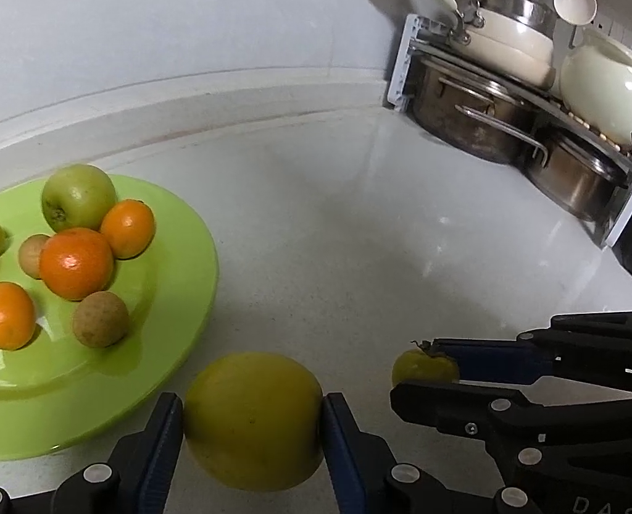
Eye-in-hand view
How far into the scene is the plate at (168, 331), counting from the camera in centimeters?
16.6
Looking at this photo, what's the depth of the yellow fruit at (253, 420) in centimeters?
9.8
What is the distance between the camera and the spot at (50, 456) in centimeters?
11.7
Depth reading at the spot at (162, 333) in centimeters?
16.5
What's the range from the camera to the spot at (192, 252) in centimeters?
20.8
